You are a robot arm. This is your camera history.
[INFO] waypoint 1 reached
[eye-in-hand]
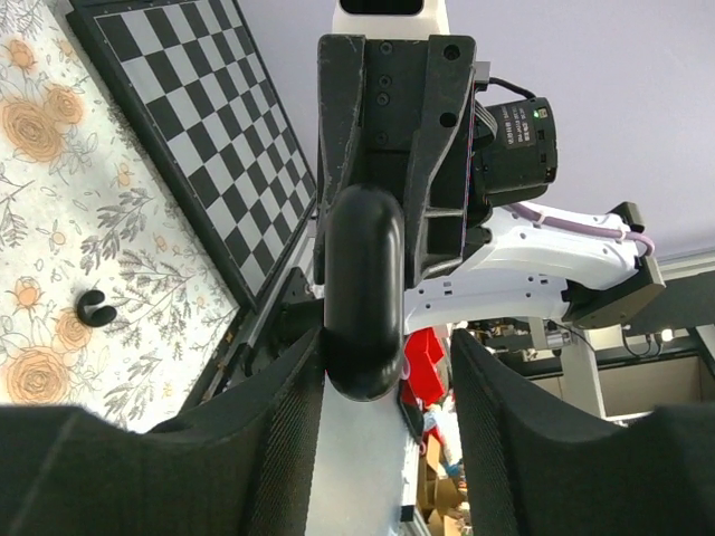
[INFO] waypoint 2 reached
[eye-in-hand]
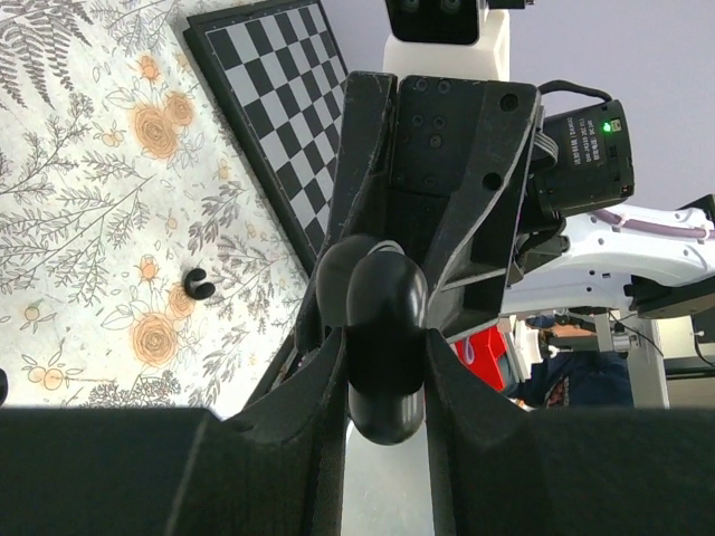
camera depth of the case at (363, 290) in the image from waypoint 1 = 135 millimeters.
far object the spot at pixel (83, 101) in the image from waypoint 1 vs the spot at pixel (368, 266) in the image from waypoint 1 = The spot at pixel (83, 101) in the image from waypoint 1.
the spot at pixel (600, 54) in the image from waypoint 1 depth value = 654 millimeters.
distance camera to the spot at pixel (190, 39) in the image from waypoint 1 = 529 millimeters.
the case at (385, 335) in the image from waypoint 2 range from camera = 132 millimeters.
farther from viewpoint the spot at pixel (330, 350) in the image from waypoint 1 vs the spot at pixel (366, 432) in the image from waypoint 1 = The spot at pixel (366, 432) in the image from waypoint 1.
